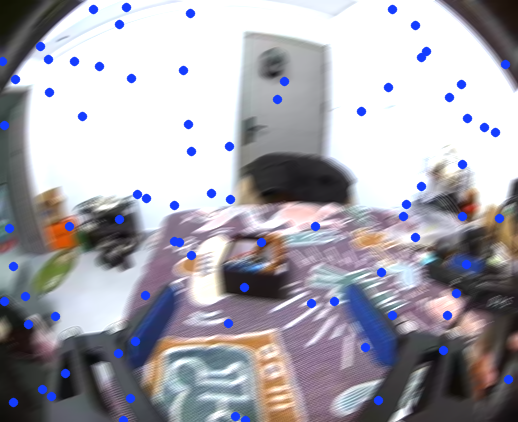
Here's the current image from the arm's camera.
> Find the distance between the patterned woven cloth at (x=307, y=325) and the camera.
0.9ft
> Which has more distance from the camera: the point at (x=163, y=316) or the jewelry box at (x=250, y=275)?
the jewelry box at (x=250, y=275)
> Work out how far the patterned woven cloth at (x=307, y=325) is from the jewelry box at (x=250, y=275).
0.4ft
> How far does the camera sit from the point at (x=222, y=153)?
5.5ft
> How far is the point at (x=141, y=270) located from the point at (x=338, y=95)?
7.6ft
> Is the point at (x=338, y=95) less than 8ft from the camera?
yep
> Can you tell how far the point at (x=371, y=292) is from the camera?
1.1ft
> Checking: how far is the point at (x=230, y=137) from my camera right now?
5.4ft
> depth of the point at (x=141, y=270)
4.7ft
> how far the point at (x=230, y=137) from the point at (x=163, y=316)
5.8ft
